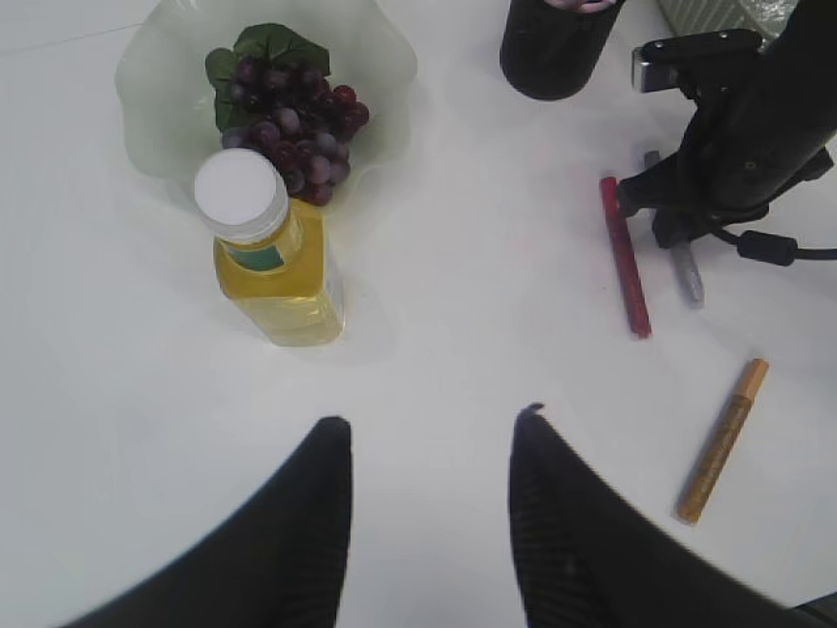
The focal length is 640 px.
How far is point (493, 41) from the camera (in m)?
0.550
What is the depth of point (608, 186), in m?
0.501
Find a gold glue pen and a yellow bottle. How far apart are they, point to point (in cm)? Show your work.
Gold glue pen: pixel (722, 438), depth: about 44.8 cm
Yellow bottle: pixel (268, 255), depth: about 32.1 cm
Difference across the image: about 30.8 cm
Depth difference = 44.8 - 32.1 = 12.7 cm
Distance = sqrt(difference across the image^2 + depth difference^2) = sqrt(30.8^2 + 12.7^2) = 33.3 cm
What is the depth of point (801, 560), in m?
0.435
